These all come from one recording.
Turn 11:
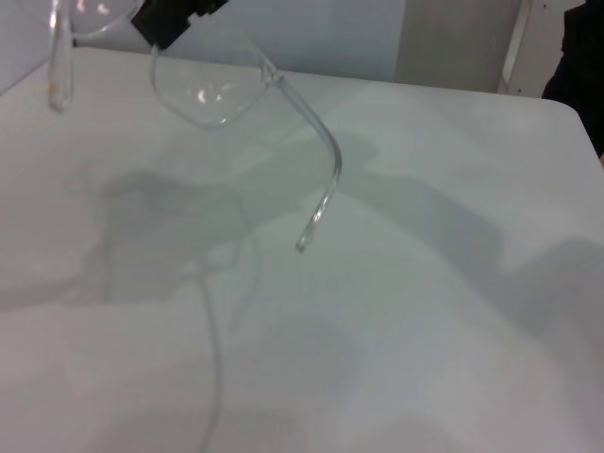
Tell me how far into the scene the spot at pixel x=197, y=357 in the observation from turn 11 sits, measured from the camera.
12.8 in
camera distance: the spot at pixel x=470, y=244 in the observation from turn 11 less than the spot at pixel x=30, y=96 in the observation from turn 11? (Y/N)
Y
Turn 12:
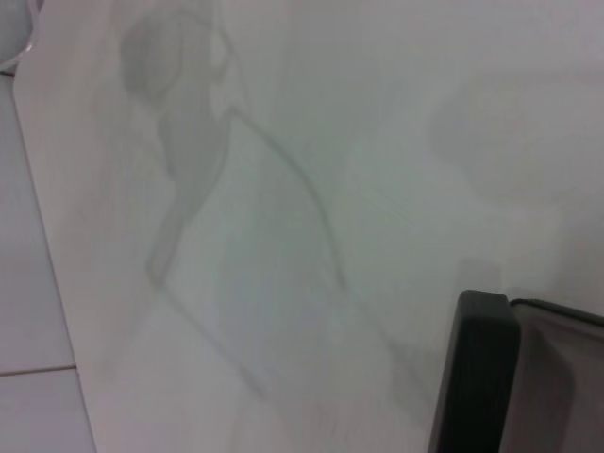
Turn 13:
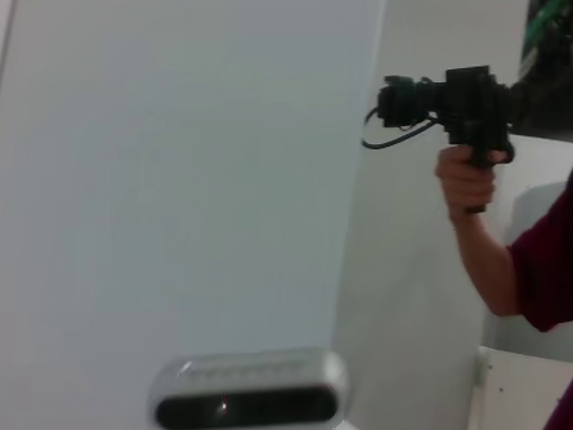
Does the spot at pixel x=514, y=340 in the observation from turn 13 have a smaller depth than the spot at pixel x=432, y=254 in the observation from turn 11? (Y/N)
N
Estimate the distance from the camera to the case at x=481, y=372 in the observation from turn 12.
6.8 in
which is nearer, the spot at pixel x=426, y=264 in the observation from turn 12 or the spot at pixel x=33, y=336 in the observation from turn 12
The spot at pixel x=426, y=264 in the observation from turn 12
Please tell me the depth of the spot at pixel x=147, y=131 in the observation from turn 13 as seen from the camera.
31.2 in
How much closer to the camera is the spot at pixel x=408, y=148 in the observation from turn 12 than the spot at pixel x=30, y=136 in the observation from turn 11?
9.3 in
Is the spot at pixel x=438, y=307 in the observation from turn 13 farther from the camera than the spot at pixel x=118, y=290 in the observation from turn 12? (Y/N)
Y
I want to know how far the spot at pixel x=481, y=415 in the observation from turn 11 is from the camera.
12.4 in
